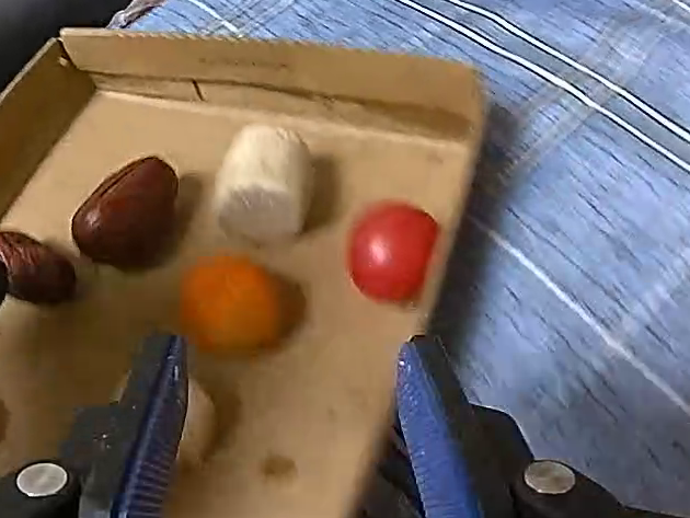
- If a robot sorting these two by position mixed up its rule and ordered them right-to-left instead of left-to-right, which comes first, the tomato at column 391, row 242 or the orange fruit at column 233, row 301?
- the tomato
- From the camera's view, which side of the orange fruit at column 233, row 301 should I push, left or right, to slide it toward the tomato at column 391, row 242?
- left
